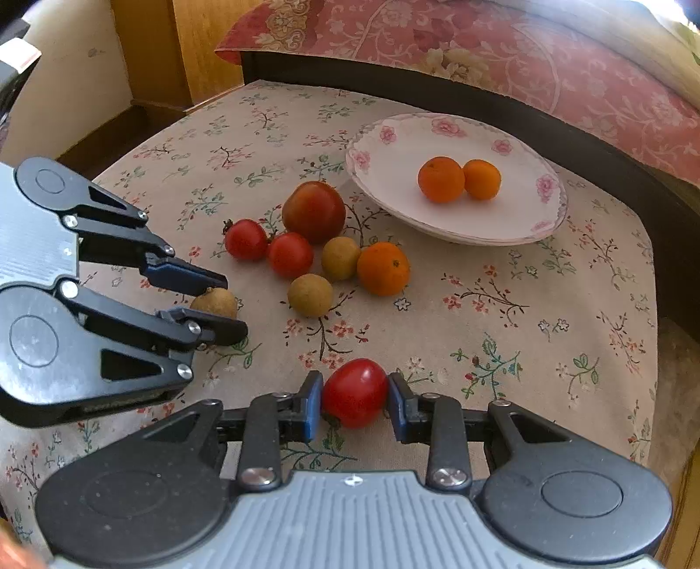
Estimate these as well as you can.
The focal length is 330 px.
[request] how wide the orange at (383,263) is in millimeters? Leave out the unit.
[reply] 31
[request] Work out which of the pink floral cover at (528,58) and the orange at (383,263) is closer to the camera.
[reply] orange
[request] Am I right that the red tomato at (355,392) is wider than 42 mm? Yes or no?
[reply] no
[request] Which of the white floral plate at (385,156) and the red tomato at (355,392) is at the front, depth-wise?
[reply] red tomato
